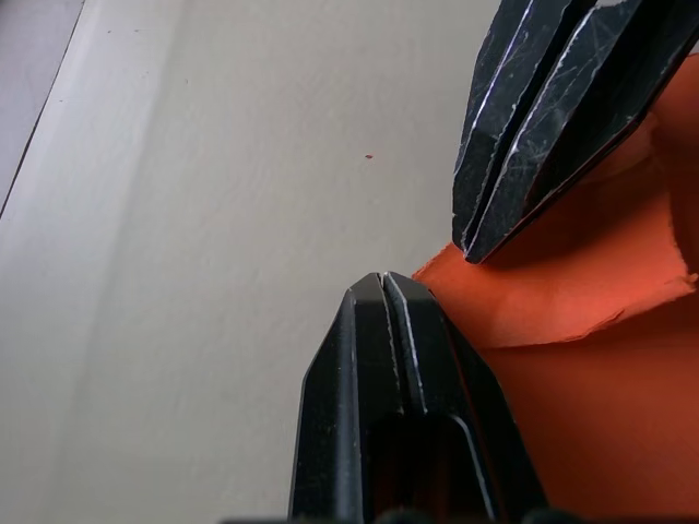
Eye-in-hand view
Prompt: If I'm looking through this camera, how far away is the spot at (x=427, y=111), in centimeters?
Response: 11.9 cm

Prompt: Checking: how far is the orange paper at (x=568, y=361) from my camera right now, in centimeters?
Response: 8.7 cm

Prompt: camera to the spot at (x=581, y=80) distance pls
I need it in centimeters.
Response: 7.4 cm

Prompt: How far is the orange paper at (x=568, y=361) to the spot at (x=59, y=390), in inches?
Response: 4.9 in

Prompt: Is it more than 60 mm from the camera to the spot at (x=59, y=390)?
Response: yes

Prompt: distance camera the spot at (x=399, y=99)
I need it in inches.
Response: 4.9 in

